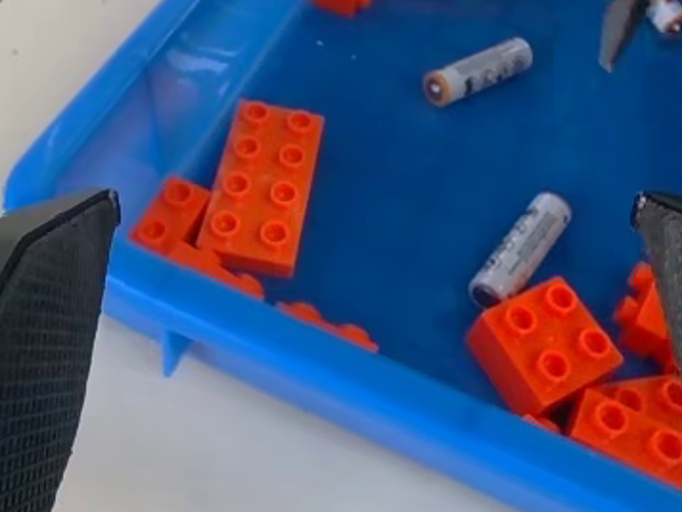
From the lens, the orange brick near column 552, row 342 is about 8.2 inches away.
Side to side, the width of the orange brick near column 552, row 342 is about 1.3 inches.
